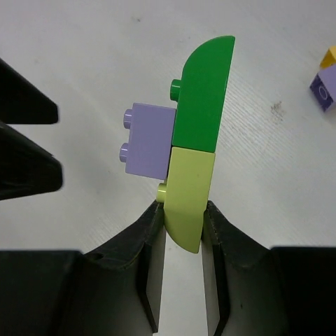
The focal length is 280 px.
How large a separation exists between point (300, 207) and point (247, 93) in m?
0.125

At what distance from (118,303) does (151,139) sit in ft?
0.247

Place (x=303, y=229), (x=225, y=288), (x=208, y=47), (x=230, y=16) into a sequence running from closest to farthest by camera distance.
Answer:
(x=225, y=288)
(x=208, y=47)
(x=303, y=229)
(x=230, y=16)

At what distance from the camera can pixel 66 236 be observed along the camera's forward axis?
0.310m

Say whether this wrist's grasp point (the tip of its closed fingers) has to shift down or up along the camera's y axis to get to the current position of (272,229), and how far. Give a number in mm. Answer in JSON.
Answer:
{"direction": "down", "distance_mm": 38}

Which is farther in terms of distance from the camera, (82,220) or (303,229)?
(82,220)

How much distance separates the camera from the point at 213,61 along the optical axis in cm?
11.0

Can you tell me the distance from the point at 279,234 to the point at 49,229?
24.7cm

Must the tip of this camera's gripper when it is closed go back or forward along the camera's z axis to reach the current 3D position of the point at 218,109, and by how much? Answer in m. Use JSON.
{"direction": "back", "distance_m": 0.036}

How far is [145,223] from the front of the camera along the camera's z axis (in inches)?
4.19

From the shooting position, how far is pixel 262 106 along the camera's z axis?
10.79 inches

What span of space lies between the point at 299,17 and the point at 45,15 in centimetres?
30.8

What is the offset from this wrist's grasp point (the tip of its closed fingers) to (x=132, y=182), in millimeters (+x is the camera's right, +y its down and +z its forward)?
(-46, -5, 150)

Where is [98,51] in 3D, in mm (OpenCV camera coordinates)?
(-83, -138, 332)

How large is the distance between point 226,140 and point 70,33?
0.780 feet

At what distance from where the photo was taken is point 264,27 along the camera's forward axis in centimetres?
28.4

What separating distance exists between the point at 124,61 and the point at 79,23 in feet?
0.279

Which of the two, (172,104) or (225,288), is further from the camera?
(172,104)

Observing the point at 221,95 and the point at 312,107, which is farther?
the point at 312,107

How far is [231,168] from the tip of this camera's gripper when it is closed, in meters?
0.138

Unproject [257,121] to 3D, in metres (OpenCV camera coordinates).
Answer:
(0.090, -0.047, 0.274)

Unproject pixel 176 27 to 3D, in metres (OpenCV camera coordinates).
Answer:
(0.010, -0.160, 0.310)

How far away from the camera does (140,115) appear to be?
11.9 centimetres

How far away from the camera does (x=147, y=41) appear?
31.7cm

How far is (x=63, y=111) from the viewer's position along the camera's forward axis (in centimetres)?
33.3

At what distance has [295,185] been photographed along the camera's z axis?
10.11 inches

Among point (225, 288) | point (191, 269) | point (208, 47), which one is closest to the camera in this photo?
point (225, 288)
